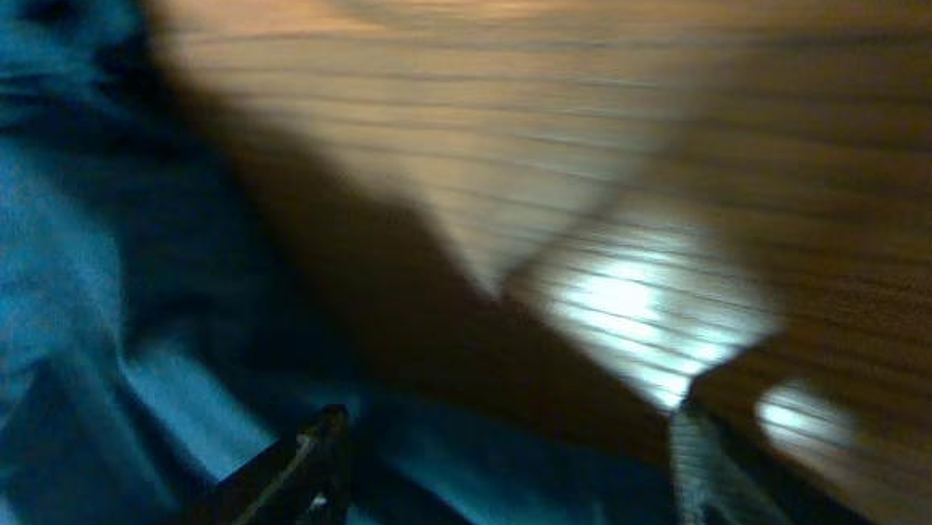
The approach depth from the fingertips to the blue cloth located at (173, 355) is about 3.2 centimetres.
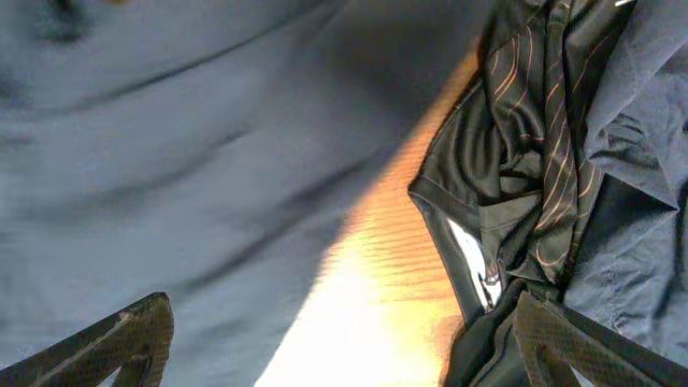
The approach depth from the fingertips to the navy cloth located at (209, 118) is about 18.8 centimetres.
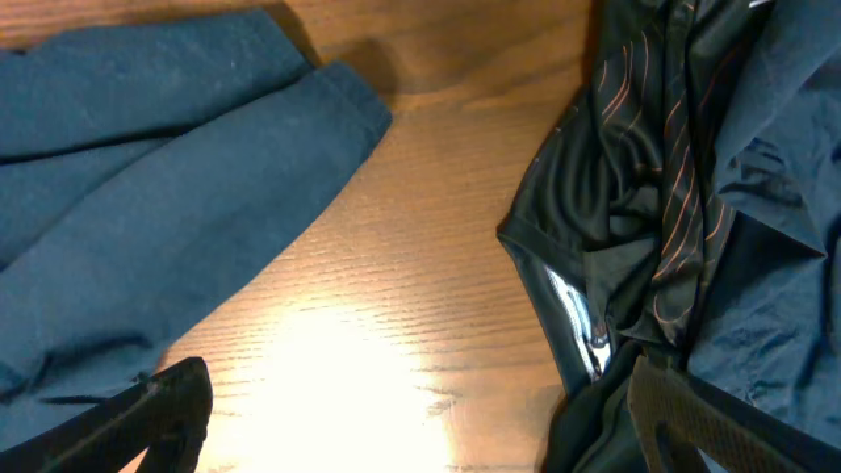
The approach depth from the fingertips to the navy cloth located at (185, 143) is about 17.4 centimetres.
